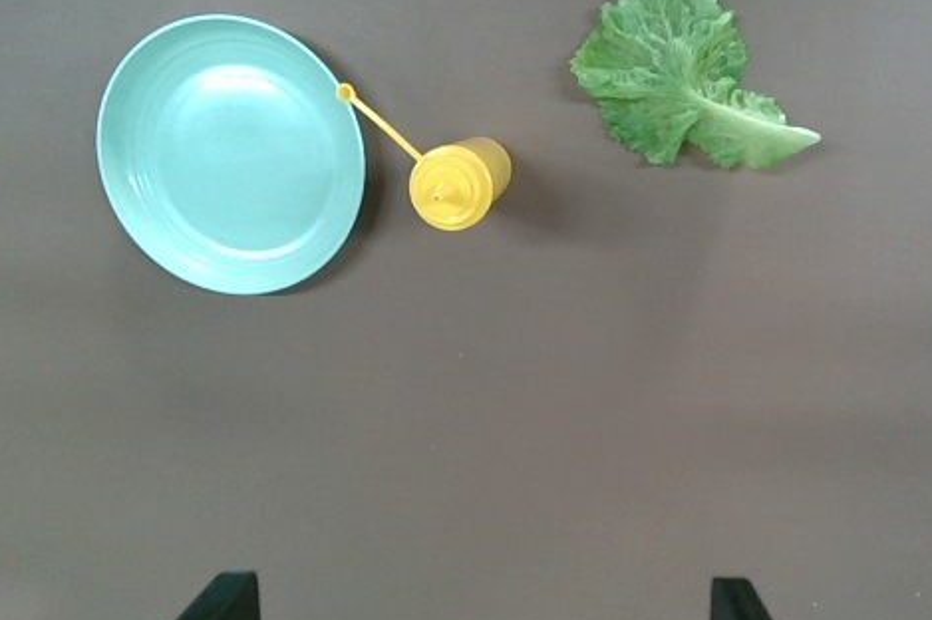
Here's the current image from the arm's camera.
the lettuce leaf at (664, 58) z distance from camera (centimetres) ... 52.7
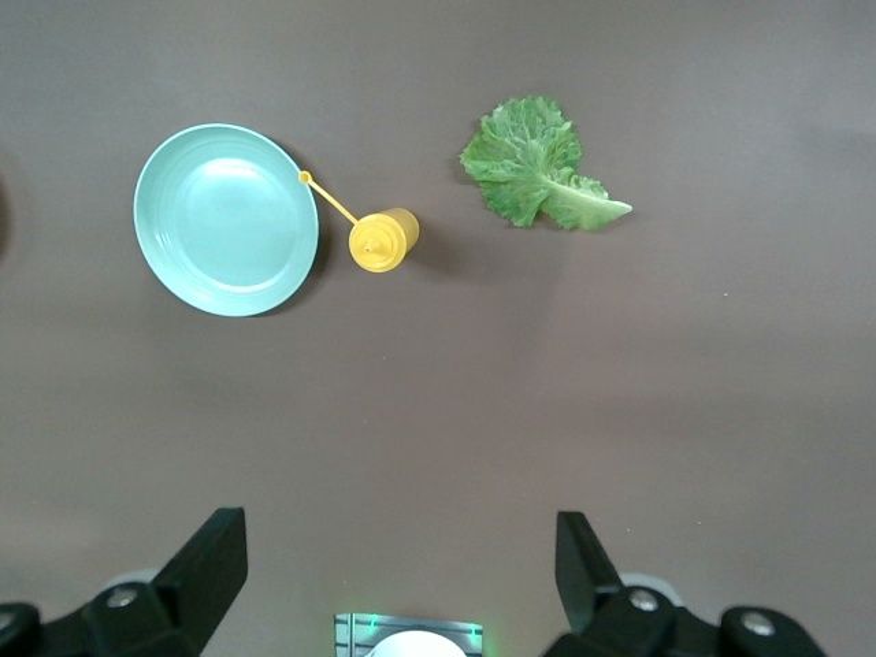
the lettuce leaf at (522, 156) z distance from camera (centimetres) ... 52.8
